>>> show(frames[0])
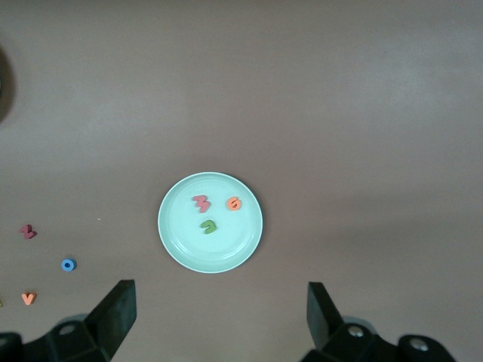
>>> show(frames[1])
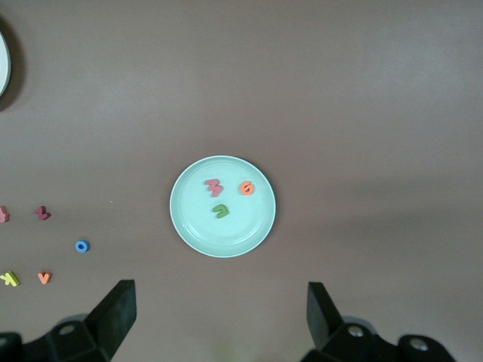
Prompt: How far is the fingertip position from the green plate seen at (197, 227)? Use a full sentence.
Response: Right now, the green plate seen at (197, 227) is 42.1 centimeters from the gripper tips.

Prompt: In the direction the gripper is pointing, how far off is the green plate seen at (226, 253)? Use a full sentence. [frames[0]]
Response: Looking down the gripper's axis, the fingertips are behind the green plate seen at (226, 253) by 40.6 centimeters.

